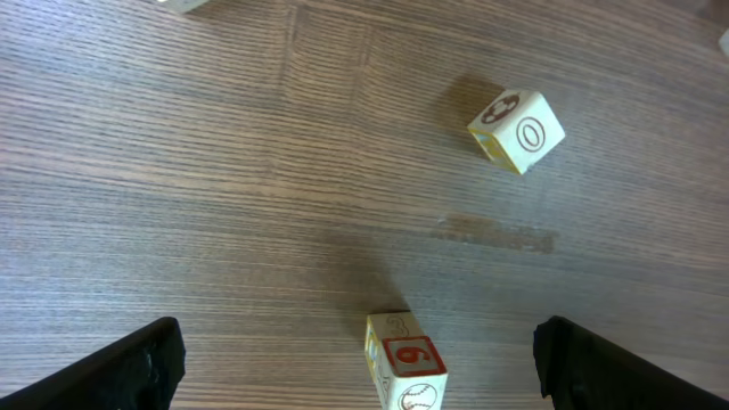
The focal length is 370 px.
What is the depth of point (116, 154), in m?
0.174
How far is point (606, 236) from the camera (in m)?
0.254
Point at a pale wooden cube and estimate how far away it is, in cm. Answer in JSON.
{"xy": [517, 131], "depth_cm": 18.0}
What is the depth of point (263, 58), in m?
0.174
